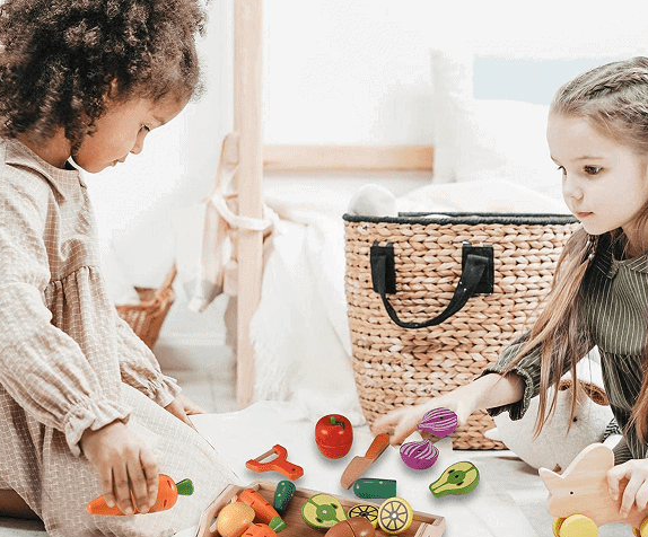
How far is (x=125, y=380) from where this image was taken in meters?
1.10

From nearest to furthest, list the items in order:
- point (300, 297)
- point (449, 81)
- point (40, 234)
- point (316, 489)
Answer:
point (40, 234), point (316, 489), point (300, 297), point (449, 81)

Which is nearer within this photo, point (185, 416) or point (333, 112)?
point (185, 416)

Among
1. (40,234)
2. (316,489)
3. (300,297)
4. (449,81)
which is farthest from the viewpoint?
(449,81)

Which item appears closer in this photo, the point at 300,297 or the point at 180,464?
the point at 180,464

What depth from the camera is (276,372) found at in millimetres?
1527

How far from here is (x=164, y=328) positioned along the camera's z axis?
1.99m

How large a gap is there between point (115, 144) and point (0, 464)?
14.0 inches

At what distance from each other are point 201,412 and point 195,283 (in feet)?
1.37

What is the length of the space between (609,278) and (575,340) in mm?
83

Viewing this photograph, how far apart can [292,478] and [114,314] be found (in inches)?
11.7

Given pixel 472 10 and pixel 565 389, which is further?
pixel 472 10

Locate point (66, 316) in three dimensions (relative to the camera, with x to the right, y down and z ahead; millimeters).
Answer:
(-279, 52, 973)

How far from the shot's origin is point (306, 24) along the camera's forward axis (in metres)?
1.98

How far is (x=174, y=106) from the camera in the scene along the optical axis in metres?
1.00

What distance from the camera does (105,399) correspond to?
811mm

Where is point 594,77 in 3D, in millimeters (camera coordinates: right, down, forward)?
(288, -204, 942)

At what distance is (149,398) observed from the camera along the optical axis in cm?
109

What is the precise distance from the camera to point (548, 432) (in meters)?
1.14

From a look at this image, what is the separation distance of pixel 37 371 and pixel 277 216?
0.89 m

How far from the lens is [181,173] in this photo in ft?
6.54

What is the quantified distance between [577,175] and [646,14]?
4.36 ft

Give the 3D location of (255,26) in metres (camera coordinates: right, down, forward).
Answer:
(-0.12, -0.41, 1.53)
